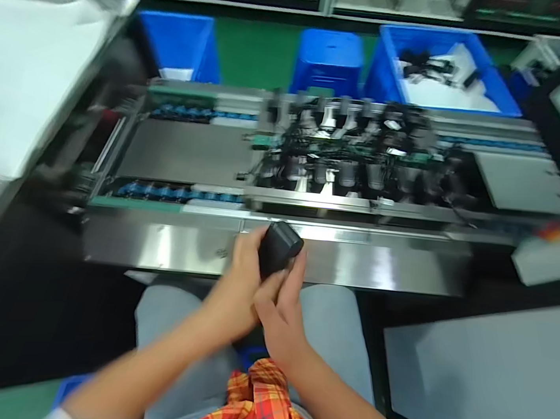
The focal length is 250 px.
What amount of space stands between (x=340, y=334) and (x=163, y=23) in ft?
4.26

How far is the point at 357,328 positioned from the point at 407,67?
43.54 inches

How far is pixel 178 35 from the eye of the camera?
42.48 inches

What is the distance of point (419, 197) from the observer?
1.851 feet

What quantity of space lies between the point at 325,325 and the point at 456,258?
0.35 m

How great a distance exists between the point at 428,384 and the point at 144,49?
1220 millimetres

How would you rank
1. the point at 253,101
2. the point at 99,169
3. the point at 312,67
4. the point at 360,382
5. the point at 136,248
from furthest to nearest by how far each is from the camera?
the point at 312,67
the point at 253,101
the point at 99,169
the point at 136,248
the point at 360,382

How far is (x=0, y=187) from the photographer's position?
0.37 meters

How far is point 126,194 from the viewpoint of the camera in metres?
0.60

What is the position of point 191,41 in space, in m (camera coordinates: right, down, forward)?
(-0.384, -0.726, 1.091)

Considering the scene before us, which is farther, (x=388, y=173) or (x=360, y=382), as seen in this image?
(x=388, y=173)

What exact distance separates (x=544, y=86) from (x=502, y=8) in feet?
7.16

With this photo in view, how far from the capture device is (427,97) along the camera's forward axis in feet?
3.60

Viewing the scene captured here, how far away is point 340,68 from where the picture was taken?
1.15 metres

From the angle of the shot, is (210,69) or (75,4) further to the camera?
(210,69)

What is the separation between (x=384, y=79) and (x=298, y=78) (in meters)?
0.38

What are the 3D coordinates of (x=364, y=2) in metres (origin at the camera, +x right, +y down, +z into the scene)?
(0.651, -1.597, 1.944)

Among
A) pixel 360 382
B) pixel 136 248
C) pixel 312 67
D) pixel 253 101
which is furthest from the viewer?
pixel 312 67

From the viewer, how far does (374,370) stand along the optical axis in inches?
38.11

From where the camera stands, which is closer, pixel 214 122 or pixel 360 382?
pixel 360 382

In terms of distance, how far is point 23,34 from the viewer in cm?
53.4

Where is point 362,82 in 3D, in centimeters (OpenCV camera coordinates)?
(43.1, -66.4, 131.8)

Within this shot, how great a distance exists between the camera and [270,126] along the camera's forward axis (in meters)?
0.67
